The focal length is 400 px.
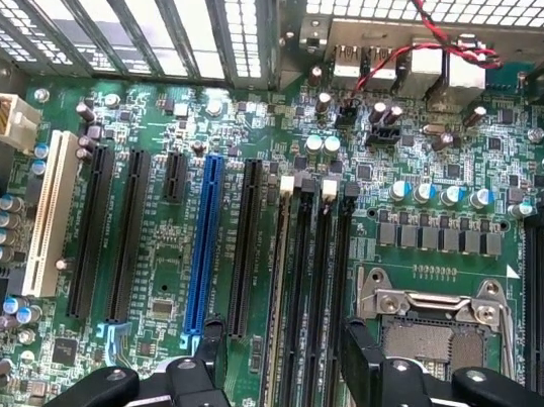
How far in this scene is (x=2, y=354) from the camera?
195 mm

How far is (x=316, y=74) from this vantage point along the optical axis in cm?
21.2

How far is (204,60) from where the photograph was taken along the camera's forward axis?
0.656 ft

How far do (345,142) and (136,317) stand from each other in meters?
0.14

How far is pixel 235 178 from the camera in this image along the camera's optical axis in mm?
212

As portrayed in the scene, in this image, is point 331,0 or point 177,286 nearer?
point 331,0

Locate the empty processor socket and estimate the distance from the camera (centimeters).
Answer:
(430, 325), 19.5 centimeters

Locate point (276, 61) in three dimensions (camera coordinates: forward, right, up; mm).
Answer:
(196, 2, 69)

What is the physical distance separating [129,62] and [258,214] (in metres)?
0.10

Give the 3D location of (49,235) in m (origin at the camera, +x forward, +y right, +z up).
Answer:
(0.192, -0.111, -0.016)

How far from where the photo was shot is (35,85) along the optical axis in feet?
0.74

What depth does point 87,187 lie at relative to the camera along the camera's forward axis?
202 millimetres

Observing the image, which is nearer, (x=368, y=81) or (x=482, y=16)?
(x=482, y=16)

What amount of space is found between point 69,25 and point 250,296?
0.506 feet

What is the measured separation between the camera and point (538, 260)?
20.0 centimetres

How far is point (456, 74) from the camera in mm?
191

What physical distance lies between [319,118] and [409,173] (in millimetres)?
55
